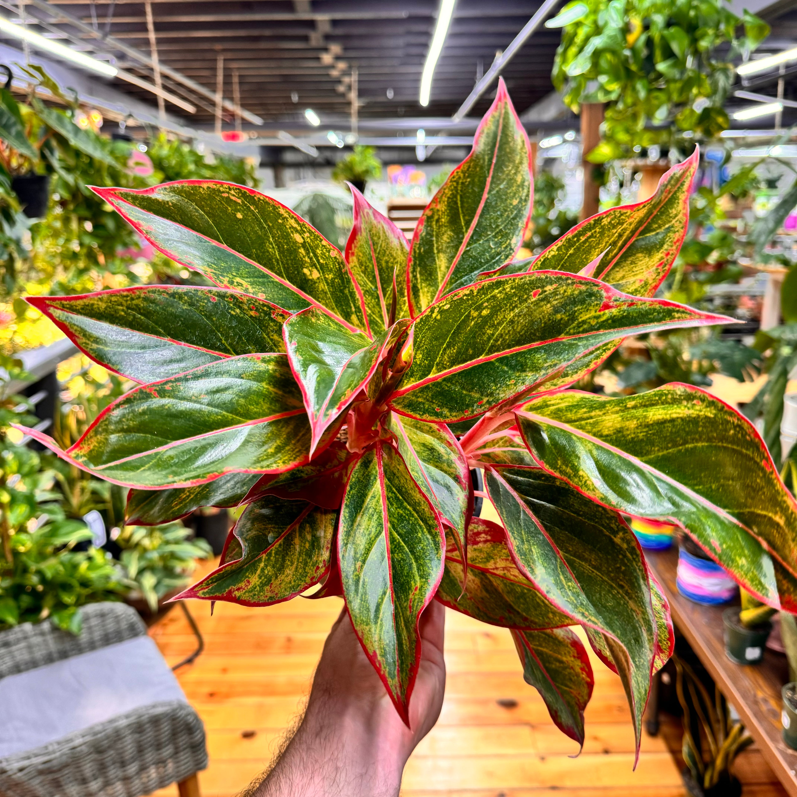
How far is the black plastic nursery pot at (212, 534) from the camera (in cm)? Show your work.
Endpoints: (217, 509), (217, 554)
Real size ~ 26.0 cm
Size in pixels = 554 - 509 = 45 px
Focal length ~ 610 px
Distance from the camera = focal length * real size / size in pixels = 610 * 26.0 / 45 = 352.4 cm
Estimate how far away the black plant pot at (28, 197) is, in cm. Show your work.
Endpoints: (30, 174), (29, 218)
Real size ~ 12.0 cm
Size in pixels = sqrt((30 - 29)**2 + (218 - 174)**2) = 44 px
Distance from the camera = focal length * real size / size in pixels = 610 * 12.0 / 44 = 166.4 cm
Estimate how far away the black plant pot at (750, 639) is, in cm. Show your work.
Endpoints: (739, 607), (739, 663)
Real size ~ 13.5 cm
Size in pixels = 663 - 607 = 56 px
Distance from the camera = focal length * real size / size in pixels = 610 * 13.5 / 56 = 147.1 cm
